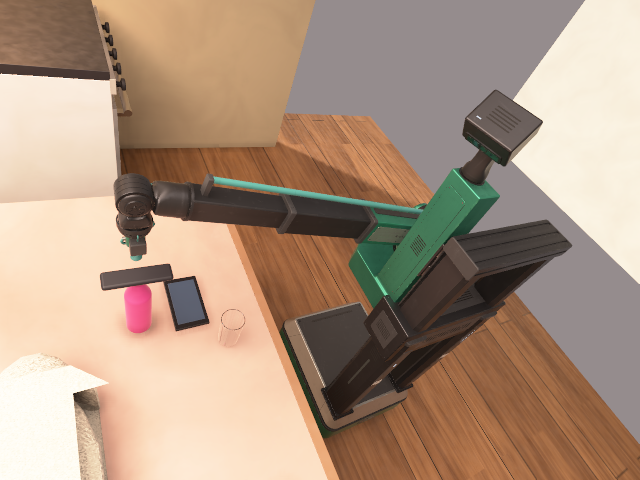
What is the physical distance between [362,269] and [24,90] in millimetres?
1442

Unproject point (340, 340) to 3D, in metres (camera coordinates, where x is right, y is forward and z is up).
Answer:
(0.100, 1.896, -0.492)

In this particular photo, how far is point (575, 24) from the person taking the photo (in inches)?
147.91

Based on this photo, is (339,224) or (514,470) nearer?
(339,224)

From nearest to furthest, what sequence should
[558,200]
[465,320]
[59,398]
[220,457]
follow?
1. [59,398]
2. [220,457]
3. [465,320]
4. [558,200]

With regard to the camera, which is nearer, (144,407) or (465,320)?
(144,407)

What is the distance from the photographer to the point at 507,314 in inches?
108.75

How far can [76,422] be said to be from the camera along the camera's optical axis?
82.6 centimetres

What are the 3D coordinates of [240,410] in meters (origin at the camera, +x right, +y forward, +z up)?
(-0.216, 1.053, -0.463)

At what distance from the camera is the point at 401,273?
3.818 feet

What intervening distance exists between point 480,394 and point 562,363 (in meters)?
0.798

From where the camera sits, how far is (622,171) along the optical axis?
3.585 m

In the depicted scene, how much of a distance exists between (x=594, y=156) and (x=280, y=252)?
3.312m

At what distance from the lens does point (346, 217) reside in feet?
3.346

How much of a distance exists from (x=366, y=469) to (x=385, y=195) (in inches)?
82.08

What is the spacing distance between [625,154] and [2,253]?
451.7 centimetres

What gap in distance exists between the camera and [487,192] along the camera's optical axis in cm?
92.7

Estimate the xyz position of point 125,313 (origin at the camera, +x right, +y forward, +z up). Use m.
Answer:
(-0.529, 1.054, -0.200)

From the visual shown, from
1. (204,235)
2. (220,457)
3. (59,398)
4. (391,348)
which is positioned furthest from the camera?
(204,235)

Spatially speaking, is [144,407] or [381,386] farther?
[381,386]

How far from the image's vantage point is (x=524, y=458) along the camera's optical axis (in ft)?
6.773

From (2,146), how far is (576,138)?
454.5 cm

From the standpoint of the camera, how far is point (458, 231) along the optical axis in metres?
0.992
